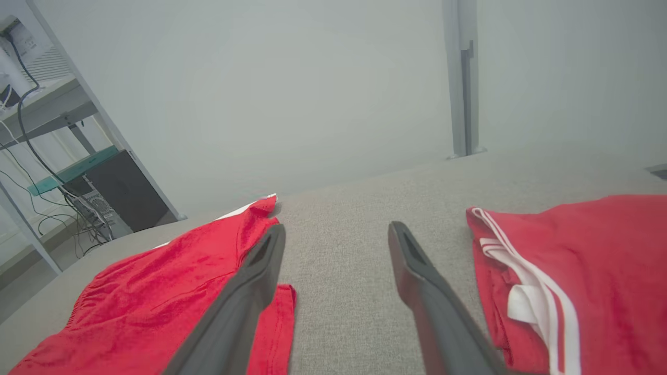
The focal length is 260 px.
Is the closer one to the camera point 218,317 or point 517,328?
point 218,317

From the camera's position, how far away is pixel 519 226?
0.768 ft

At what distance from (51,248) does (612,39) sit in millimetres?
2559

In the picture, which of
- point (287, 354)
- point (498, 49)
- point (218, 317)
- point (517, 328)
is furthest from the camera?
point (498, 49)

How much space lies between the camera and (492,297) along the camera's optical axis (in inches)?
7.87

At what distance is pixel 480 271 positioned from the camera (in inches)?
8.84

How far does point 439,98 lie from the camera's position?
0.641 meters

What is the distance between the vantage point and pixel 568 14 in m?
0.509

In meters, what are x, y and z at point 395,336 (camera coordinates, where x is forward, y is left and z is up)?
(0.205, -0.049, -0.102)

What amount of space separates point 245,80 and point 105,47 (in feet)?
1.183

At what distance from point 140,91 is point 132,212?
833mm

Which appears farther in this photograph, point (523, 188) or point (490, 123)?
point (490, 123)

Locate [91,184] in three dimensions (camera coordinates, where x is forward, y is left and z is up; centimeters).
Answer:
(109.5, 106.1, 10.7)

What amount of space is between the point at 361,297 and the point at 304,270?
80mm

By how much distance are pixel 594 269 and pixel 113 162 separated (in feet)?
5.364

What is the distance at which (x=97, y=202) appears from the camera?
1.128 metres

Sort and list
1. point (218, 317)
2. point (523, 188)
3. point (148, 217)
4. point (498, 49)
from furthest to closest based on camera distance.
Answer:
point (148, 217) > point (498, 49) > point (523, 188) > point (218, 317)

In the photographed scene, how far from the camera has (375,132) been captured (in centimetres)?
70.2

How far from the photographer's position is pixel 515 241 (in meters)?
0.216

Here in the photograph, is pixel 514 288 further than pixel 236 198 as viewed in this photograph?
No

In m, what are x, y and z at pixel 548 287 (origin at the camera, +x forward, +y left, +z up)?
(0.169, -0.146, -0.053)

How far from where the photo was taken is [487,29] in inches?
21.72

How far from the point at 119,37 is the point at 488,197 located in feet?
2.892
